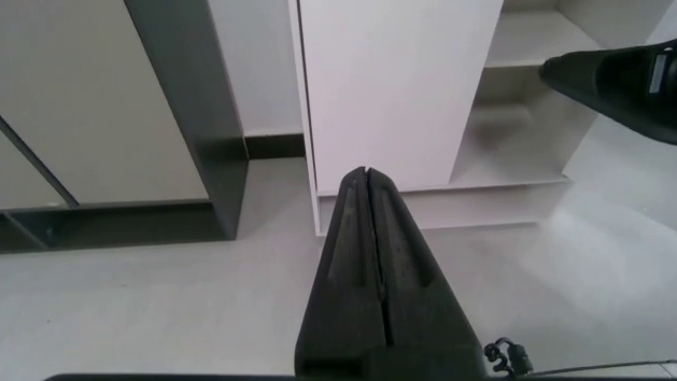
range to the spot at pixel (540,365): 45.9 centimetres
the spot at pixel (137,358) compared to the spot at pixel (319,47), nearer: the spot at pixel (319,47)
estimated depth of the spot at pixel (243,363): 46.0 centimetres
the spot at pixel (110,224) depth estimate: 59.2 centimetres
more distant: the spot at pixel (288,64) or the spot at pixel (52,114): the spot at pixel (288,64)
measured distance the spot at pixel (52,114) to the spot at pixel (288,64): 33.6 centimetres
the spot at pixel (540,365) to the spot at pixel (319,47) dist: 48.5 centimetres
